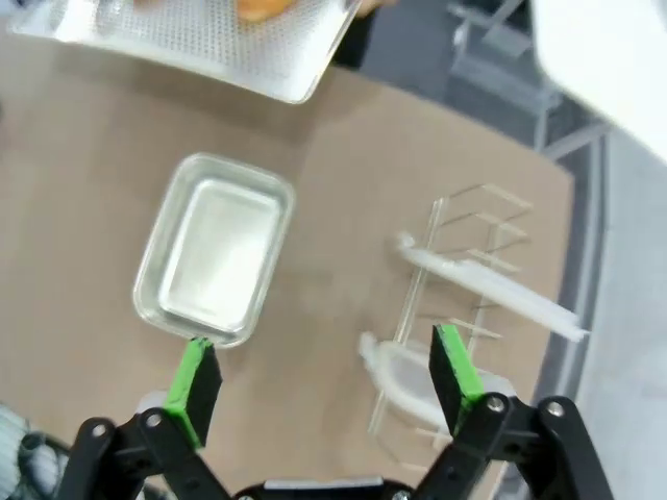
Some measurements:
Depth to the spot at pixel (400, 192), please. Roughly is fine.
about 48 cm

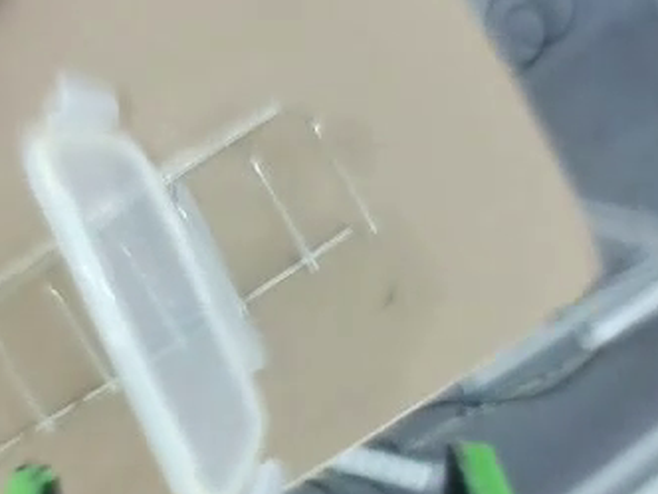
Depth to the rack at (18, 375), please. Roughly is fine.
about 42 cm

